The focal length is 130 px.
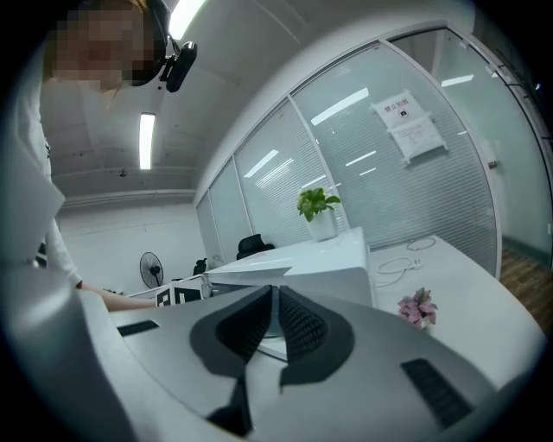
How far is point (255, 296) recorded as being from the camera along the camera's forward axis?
8.8cm

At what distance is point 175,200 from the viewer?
9.488 ft

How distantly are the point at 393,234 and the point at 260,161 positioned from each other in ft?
4.726

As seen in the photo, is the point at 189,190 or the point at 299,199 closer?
the point at 299,199

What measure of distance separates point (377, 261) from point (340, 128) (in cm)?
98.3

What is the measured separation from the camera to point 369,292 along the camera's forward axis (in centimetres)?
9.9

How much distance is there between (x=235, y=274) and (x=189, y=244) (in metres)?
3.377

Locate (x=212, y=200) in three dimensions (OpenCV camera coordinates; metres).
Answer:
(-1.262, -0.396, 2.341)

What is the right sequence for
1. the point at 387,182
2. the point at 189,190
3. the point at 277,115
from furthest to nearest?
1. the point at 189,190
2. the point at 277,115
3. the point at 387,182

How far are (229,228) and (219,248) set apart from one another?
2.131 ft

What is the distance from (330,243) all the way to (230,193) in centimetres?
190.3

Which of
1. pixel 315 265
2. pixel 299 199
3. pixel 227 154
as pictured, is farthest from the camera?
pixel 227 154

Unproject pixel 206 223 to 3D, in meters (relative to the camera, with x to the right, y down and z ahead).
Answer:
(-1.592, 0.045, 2.686)

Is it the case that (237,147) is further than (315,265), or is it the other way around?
(237,147)

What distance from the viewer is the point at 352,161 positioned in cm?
82.7

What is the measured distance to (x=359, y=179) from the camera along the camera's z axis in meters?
0.812

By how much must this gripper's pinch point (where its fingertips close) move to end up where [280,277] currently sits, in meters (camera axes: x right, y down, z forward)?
(0.010, 0.038, 0.092)

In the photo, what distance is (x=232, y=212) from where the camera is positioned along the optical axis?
189.3 cm

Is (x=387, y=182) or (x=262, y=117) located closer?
(x=387, y=182)

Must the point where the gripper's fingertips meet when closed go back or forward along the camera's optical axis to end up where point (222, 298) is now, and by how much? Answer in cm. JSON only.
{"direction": "back", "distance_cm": 2.9}

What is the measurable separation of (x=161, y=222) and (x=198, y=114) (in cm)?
257.9

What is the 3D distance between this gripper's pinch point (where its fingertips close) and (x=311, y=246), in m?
0.205

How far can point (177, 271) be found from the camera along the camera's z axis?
2520 millimetres

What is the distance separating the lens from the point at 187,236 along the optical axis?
9.453ft

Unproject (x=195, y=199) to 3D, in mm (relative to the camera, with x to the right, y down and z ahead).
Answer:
(-2141, -553, 3018)

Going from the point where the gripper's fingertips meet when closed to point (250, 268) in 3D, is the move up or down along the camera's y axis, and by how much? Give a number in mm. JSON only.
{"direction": "down", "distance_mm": 45}

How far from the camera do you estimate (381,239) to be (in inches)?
30.00
